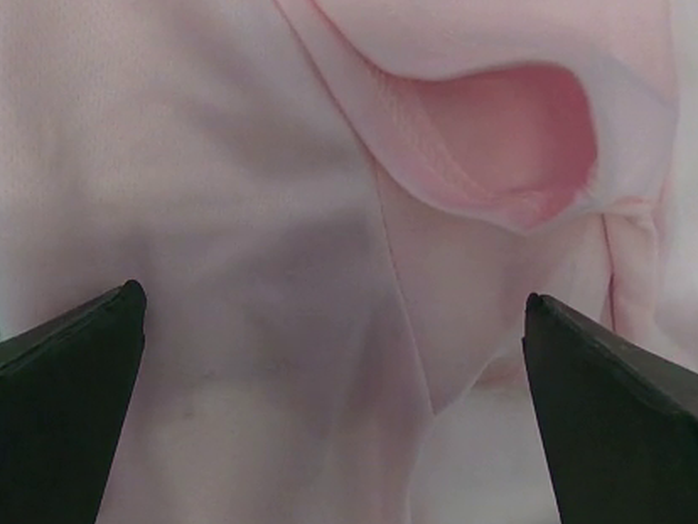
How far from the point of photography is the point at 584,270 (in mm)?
192

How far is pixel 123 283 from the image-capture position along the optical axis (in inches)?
5.80

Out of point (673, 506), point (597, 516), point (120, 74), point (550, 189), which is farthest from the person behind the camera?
point (550, 189)

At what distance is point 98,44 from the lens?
0.144 m

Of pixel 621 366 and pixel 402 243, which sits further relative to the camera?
pixel 402 243

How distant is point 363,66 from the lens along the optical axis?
16.1 centimetres

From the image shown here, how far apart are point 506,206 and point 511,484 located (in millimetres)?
86

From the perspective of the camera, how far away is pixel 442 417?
186mm

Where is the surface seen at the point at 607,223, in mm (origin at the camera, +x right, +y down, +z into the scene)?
(76, -11, 192)

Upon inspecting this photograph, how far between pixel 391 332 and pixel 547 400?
0.176ft

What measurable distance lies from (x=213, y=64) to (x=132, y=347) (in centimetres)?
6.7

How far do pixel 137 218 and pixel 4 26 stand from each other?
0.049m

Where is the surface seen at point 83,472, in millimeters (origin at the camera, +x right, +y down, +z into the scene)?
(-48, 38, 120)

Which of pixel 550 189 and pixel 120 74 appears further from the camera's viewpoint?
pixel 550 189

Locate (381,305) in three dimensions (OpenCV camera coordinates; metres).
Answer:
(0.009, 0.011, 0.175)

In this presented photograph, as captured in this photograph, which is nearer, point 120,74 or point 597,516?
point 597,516

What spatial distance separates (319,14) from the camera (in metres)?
0.156

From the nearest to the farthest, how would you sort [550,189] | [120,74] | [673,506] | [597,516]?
[673,506], [597,516], [120,74], [550,189]

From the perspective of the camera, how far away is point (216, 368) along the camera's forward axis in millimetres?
167

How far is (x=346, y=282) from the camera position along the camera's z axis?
172 mm

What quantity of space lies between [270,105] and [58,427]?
85mm

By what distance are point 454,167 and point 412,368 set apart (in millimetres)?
55

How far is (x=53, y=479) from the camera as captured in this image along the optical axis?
10.9 centimetres
